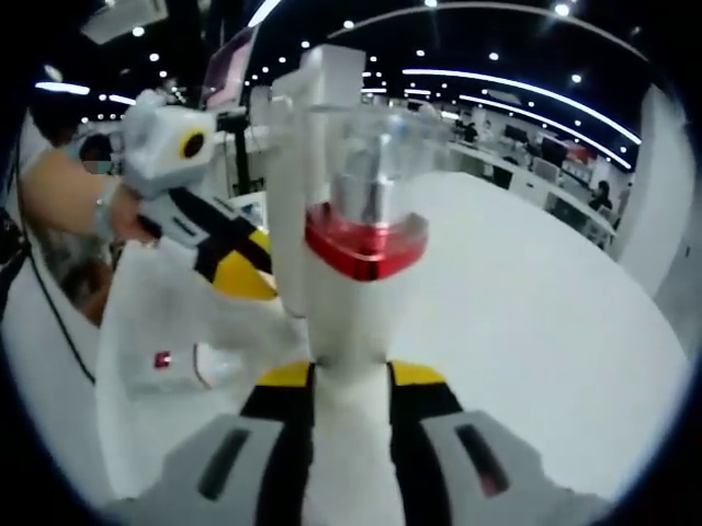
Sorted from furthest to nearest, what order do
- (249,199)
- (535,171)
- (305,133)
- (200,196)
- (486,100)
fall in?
(486,100), (535,171), (249,199), (200,196), (305,133)

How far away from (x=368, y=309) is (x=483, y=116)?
239.85 inches

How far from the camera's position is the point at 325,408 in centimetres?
13.4

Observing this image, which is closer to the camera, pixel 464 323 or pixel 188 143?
pixel 188 143

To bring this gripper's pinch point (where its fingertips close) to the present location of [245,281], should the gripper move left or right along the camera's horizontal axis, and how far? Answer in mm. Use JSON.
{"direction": "left", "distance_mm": 86}

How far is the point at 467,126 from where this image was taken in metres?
4.37

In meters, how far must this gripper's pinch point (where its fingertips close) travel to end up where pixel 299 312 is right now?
0.06

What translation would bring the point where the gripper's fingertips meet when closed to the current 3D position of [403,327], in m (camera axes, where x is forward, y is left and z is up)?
(0.071, -0.035, -0.005)

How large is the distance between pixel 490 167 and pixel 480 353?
336.9cm

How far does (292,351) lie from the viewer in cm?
16.9

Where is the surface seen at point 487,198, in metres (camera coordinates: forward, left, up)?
(0.572, -0.398, 0.181)

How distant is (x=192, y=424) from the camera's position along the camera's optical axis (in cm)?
10.1

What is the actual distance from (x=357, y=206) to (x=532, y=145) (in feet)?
18.96

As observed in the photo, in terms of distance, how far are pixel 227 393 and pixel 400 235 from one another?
0.16 m

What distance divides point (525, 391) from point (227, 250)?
10.88 inches

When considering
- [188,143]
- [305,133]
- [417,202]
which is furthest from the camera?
[417,202]

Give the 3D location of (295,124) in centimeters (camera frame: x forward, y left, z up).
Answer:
(8.6, 2.5, 6.0)

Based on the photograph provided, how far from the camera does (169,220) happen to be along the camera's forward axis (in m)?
0.13

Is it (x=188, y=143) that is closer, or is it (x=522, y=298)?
(x=188, y=143)

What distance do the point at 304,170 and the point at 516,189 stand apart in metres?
2.25

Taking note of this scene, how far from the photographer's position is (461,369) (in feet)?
0.53

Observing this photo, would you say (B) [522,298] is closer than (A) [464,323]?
No

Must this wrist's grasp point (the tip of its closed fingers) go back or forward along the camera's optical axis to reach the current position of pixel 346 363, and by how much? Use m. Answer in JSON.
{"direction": "back", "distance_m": 0.029}

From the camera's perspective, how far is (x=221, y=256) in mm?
142

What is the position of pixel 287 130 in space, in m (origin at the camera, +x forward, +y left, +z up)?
(0.091, 0.030, 0.060)

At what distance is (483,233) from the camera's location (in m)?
0.37

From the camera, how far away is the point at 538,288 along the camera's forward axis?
9.98 inches
